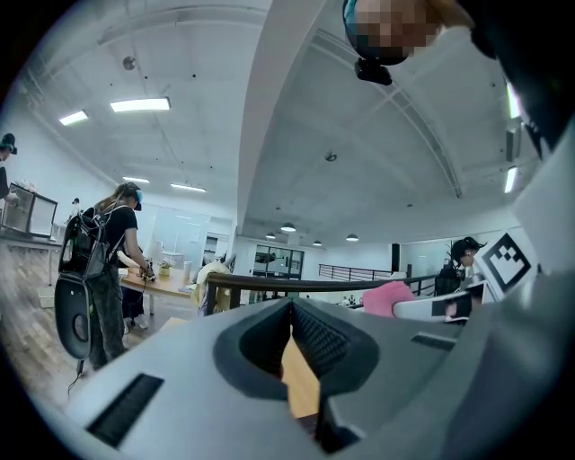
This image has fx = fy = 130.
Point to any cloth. (392, 296)
